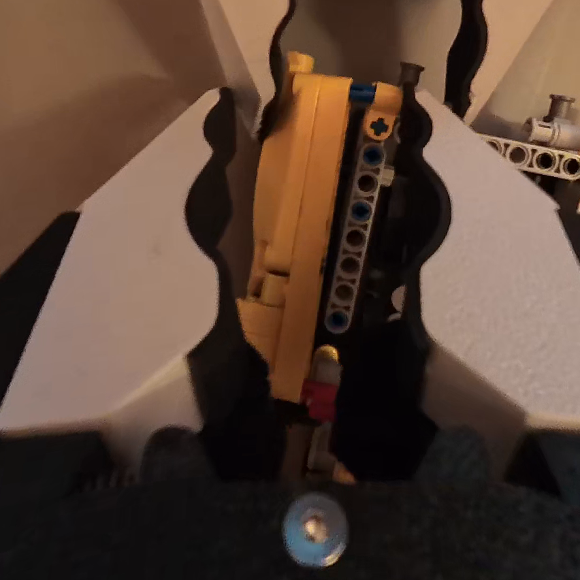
1. Does the camera see the surface at (x=376, y=404) from a shorter distance than the surface at (x=547, y=223)? (Y/N)
N
2. So how far is the surface at (x=376, y=404) from the surface at (x=228, y=377) in centimetres? Roughly is fine.
About 8 cm, straight-line.
3. What is the distance between the camera and the surface at (x=478, y=346) in centimetres? Roughly is fine.
It's roughly 7 cm from the lens.
4. Distance of the surface at (x=574, y=435) from the lens in centimetres? Roughly is fine.
About 7 cm.
5. Identify the one closer to the camera: the surface at (x=350, y=183) or the surface at (x=216, y=479).
Going with the surface at (x=216, y=479).
6. Estimate the distance from the camera to the surface at (x=228, y=377). Measure in centimetres. Roughly is fine.
It's roughly 8 cm from the lens.
7. how far away is the surface at (x=547, y=223) from the surface at (x=216, y=479)
Measure in centimetres. Roughly is fine.
The distance is about 6 cm.
